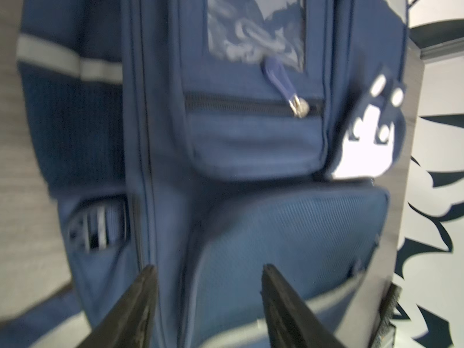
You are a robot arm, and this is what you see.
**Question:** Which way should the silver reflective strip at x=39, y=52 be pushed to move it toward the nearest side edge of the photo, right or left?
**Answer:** left

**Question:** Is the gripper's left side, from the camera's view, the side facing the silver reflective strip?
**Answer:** yes

